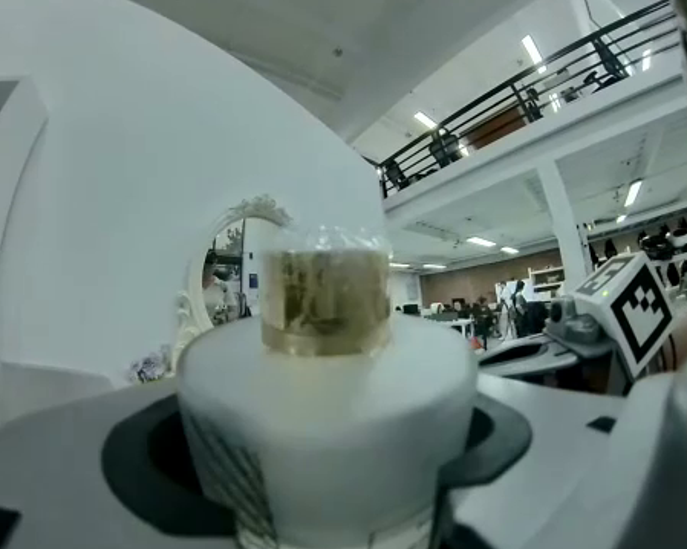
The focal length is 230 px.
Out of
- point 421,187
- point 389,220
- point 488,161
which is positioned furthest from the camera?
point 389,220

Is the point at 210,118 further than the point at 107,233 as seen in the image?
Yes

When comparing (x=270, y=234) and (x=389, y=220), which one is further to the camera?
(x=389, y=220)

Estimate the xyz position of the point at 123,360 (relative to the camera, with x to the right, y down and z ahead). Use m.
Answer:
(-0.737, 0.316, 0.573)

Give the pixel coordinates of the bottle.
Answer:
(323,425)

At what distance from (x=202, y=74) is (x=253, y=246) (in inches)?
39.70

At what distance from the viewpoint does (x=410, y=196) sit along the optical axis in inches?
124.52

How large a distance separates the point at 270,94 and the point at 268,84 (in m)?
0.089

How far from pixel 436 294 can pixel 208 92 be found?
7022 mm

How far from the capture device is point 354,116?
4549 mm

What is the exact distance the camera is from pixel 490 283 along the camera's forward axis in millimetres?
5888

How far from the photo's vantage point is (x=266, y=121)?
102.9cm

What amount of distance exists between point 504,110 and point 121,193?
12.880 ft

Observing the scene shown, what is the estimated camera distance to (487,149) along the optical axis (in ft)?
7.603

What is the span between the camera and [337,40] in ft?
9.212

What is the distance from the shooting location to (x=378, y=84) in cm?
370.9

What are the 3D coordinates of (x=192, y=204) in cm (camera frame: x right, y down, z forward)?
(-59.8, -27.2, 77.4)

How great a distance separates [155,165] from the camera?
2.265ft
